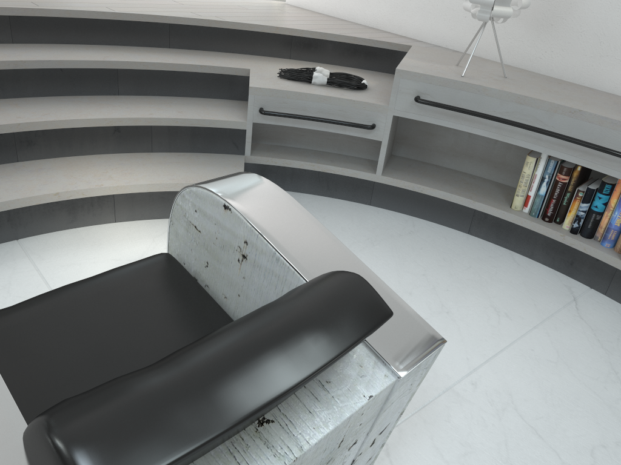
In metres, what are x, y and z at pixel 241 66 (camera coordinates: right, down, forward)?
(-0.37, -0.79, 2.84)

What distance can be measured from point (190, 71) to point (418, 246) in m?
1.46

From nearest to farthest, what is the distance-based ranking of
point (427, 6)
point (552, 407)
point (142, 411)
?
point (142, 411) < point (552, 407) < point (427, 6)

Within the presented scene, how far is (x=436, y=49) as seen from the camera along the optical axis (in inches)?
117

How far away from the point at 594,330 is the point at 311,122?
1492 millimetres

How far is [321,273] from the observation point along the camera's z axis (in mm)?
1061

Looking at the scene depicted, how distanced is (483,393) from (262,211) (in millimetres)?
978

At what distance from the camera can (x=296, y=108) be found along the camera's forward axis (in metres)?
2.56

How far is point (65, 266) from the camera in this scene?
1.98m

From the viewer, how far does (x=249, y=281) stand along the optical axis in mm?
1175

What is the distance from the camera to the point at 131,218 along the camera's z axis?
2.31m

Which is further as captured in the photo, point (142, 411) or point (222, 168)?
point (222, 168)

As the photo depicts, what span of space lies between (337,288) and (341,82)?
1986 millimetres

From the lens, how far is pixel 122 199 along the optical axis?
2.26 m

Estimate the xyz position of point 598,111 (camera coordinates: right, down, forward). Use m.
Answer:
(1.15, -0.42, 2.14)

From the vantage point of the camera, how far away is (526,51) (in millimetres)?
2734

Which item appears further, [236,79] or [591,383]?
[236,79]

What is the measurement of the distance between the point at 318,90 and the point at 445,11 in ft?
3.33

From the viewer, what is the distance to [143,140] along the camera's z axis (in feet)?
8.28

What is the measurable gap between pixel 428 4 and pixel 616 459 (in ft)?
8.20

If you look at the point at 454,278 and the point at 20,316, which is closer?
the point at 20,316

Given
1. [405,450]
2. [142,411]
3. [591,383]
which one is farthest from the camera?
[591,383]

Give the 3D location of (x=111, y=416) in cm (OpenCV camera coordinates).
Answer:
(-21, 21, 58)
